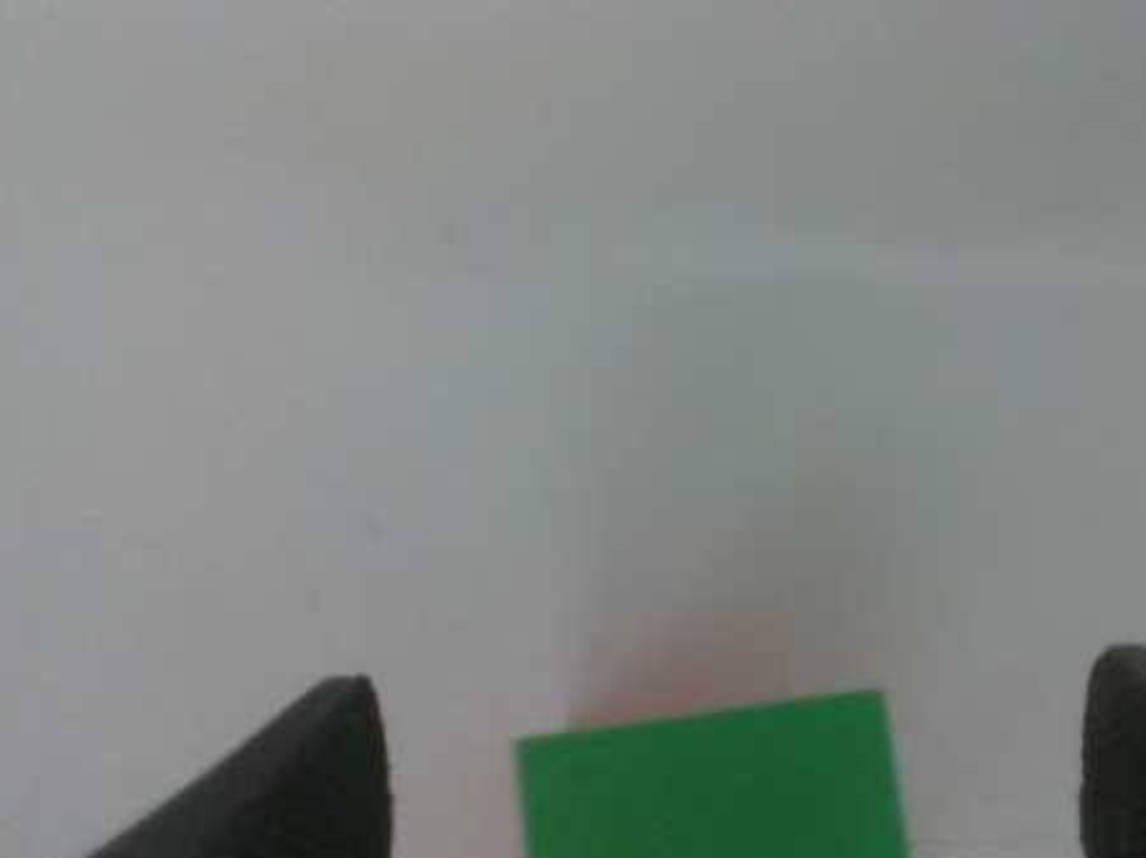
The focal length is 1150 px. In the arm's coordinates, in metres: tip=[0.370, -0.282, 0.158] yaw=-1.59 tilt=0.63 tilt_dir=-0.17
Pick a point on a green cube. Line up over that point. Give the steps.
Green cube: pixel (709, 813)
Where the gripper would land: (732, 742)
Offset right in the image: about -0.004 m
Offset up in the image: about -0.008 m
Image right, in the arm's axes = (cos(yaw), sin(yaw)) = (cos(-1.59), sin(-1.59)) = (-0.019, -1.000)
Image up, in the arm's axes = (-sin(yaw), cos(yaw)) = (1.000, -0.019)
Move = offset right * image right + offset up * image up = -0.004 * (-0.019, -1.000) + (-0.008) * (1.000, -0.019) = (-0.008, 0.004) m
New position = tip + move = (0.370, -0.282) + (-0.008, 0.004) = (0.362, -0.278) m
Distance to move = sqrt((-0.008)^2 + 0.004^2) = 0.009 m
Lined up to begin with (within 0.02 m)? 0.009 < 0.02, so yes
